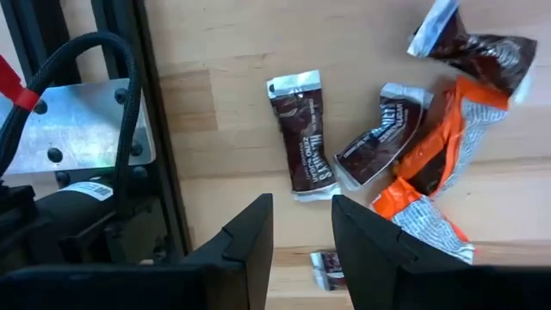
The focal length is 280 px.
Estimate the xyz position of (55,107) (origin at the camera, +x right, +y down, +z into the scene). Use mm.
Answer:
(-130, -30, 161)

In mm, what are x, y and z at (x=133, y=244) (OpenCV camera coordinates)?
(-76, 46, 146)

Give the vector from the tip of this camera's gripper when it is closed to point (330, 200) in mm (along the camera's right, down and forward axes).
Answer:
(25, 9, 77)

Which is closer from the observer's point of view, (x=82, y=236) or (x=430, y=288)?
(x=430, y=288)

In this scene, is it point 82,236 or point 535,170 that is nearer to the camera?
point 82,236

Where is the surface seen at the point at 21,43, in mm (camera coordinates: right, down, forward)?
(-148, -66, 159)

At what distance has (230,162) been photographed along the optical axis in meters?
0.187

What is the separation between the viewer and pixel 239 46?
6.56 inches

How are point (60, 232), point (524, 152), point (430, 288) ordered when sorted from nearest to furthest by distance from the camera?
point (430, 288) < point (60, 232) < point (524, 152)

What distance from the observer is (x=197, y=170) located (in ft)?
0.627

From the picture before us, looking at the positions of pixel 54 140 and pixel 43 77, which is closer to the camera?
pixel 43 77

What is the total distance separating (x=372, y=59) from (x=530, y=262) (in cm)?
17.2

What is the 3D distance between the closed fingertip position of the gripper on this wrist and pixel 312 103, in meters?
0.077

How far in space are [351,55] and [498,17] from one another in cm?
7.9

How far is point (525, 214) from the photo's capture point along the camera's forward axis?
176 millimetres

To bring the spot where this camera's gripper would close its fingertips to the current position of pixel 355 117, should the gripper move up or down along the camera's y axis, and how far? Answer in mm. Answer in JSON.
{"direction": "up", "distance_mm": 44}

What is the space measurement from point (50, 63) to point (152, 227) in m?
0.105

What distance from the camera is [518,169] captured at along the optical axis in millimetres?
169

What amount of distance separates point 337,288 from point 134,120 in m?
0.172

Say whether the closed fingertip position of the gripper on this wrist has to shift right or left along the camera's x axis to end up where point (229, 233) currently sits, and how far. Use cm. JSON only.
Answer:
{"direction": "left", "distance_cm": 2.3}

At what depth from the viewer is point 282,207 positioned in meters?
0.192

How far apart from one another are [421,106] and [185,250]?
0.180 meters

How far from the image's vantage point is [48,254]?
116 millimetres

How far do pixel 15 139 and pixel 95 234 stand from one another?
54mm

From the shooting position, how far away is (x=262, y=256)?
0.252 ft

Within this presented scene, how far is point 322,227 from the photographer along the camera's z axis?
193mm

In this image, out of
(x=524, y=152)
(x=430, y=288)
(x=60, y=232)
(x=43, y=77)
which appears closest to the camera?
(x=430, y=288)
